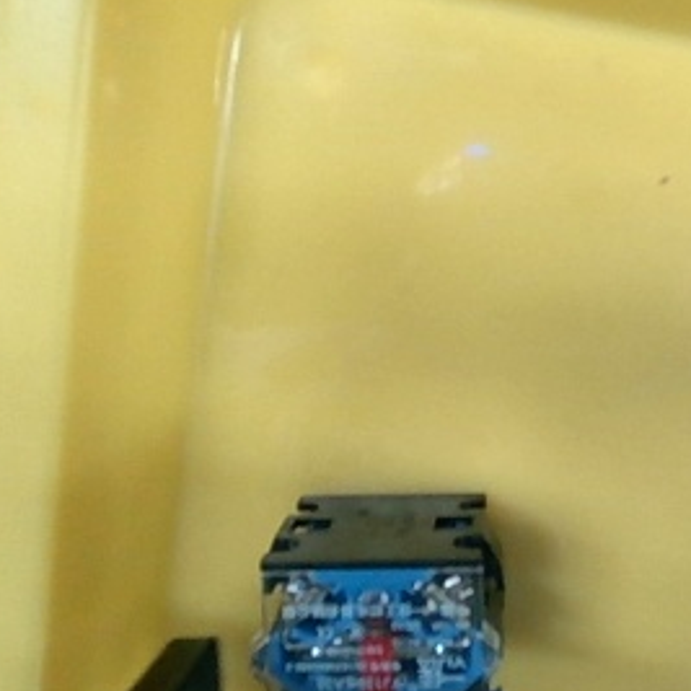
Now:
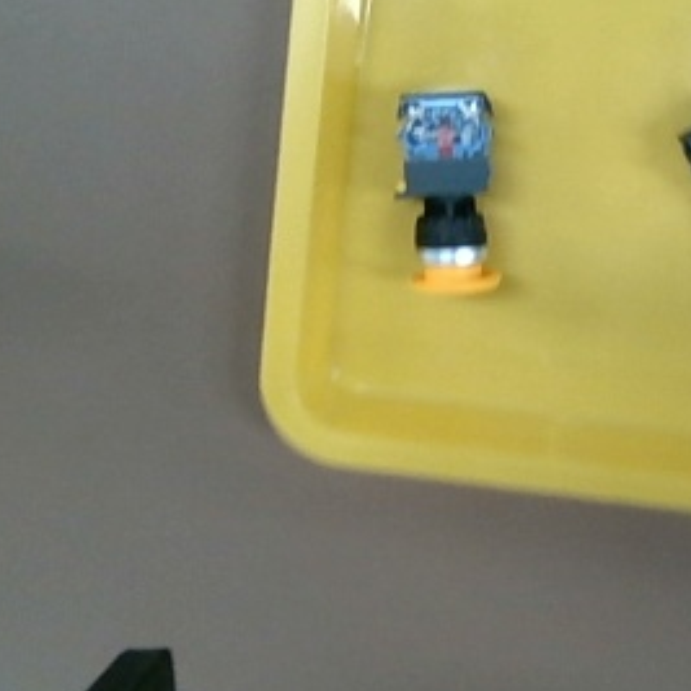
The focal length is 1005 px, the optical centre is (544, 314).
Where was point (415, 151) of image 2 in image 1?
out of view
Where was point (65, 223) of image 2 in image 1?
out of view
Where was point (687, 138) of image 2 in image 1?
out of view
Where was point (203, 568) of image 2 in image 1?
out of view
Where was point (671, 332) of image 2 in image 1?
out of view
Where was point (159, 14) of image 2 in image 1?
out of view
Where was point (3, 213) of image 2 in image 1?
out of view
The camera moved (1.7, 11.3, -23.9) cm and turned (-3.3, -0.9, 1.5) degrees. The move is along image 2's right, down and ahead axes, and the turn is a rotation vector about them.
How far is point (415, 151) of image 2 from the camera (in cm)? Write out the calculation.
Match in image 1: out of view, so can't triangulate
Estimated depth ≈ 38.9 cm
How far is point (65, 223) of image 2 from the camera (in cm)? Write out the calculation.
Match in image 1: out of view, so can't triangulate
Estimated depth ≈ 42.0 cm
